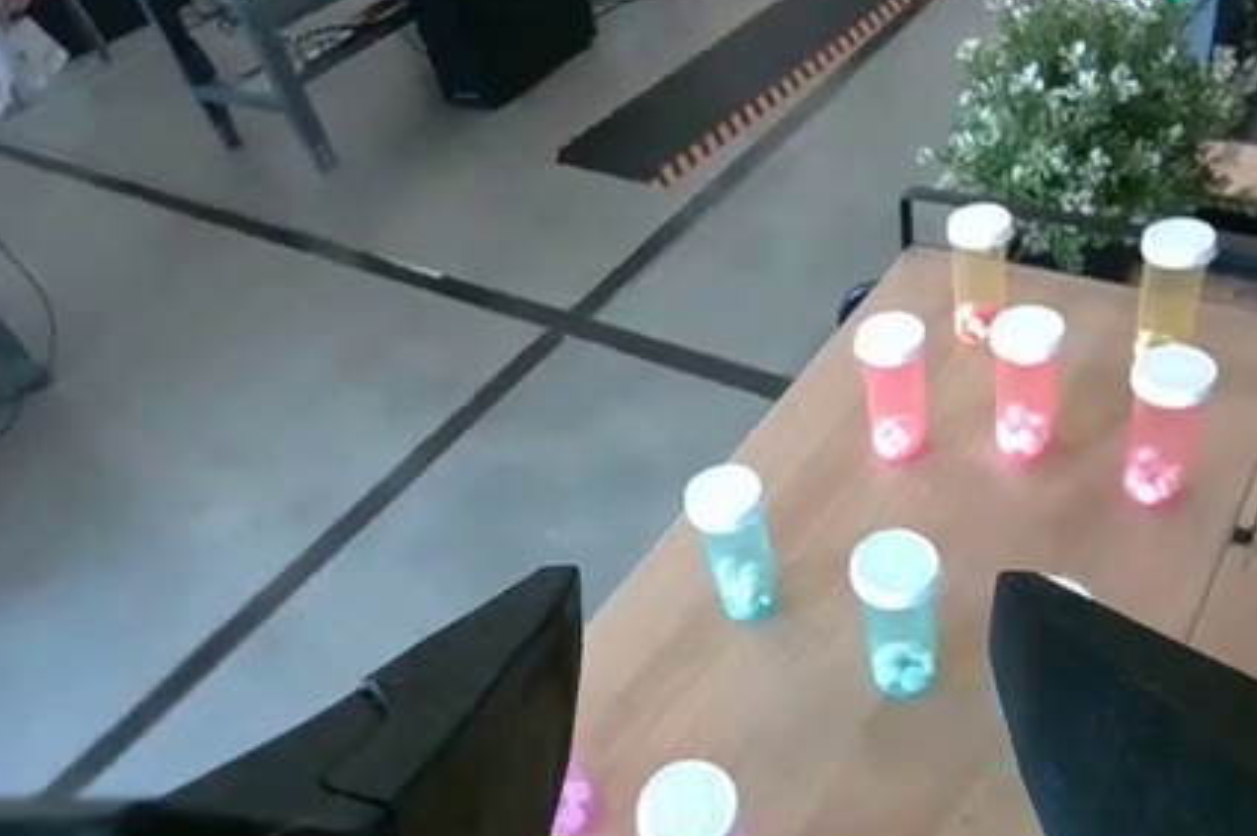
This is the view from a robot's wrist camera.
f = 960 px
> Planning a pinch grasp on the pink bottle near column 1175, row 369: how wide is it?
1.0 in.
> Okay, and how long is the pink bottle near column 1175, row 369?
2.5 in.
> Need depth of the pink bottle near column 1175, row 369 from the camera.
13.3 in.
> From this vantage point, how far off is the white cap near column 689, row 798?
9.9 in.
